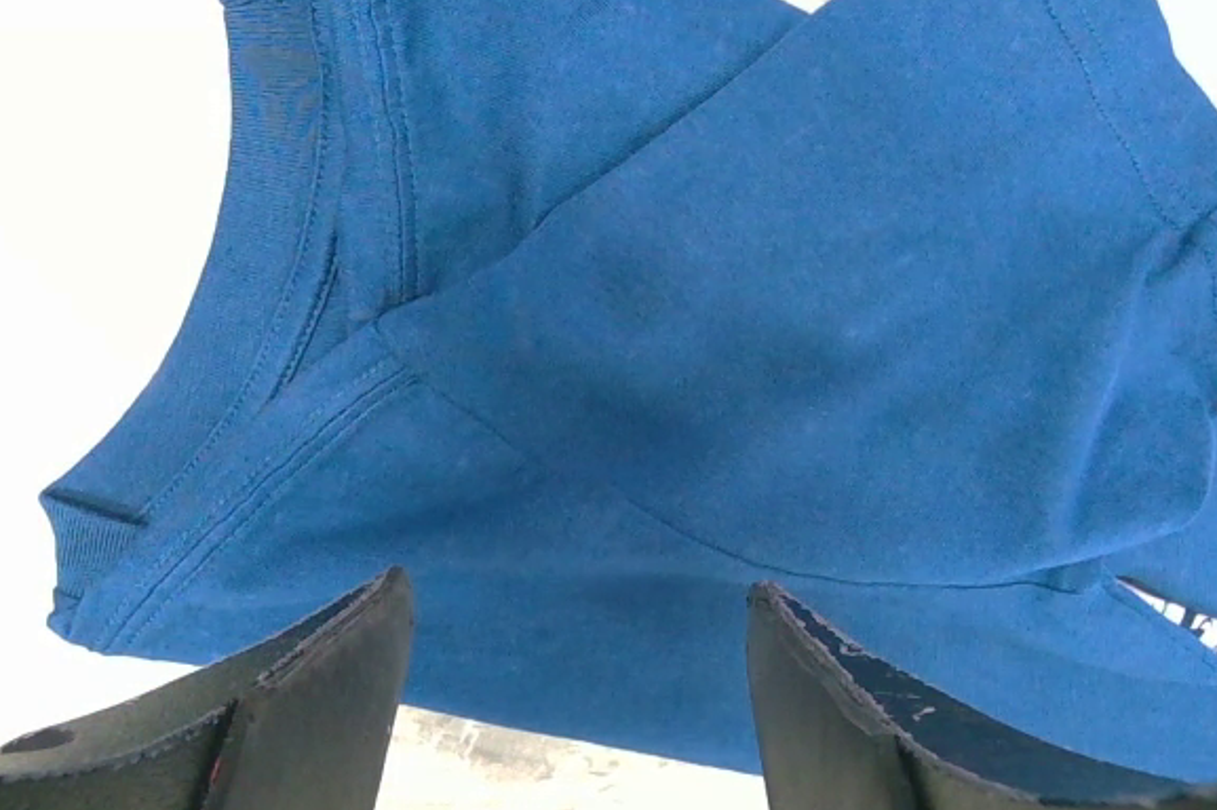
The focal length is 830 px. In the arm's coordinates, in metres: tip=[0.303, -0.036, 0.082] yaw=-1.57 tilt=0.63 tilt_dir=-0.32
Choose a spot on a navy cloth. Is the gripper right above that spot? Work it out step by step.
Navy cloth: at (619, 306)
Going straight down, the gripper lands at: (534, 505)
Error right in the picture ≈ 0.021 m
Error up in the picture ≈ 0.048 m
Picture right, in the arm's axes = (cos(yaw), sin(yaw)) = (cos(-1.57), sin(-1.57)) = (0.001, -1.000)
Picture up, in the arm's axes = (-sin(yaw), cos(yaw)) = (1.000, 0.001)
Move = error right * picture right + error up * picture up = 0.021 * (0.001, -1.000) + 0.048 * (1.000, 0.001) = (0.048, -0.021) m
New position = tip + move = (0.303, -0.036) + (0.048, -0.021) = (0.351, -0.057) m
Length of the move = sqrt(0.048^2 + (-0.021)^2) = 0.052 m
Lined up (within 0.02 m)? 0.052 >= 0.02, so no
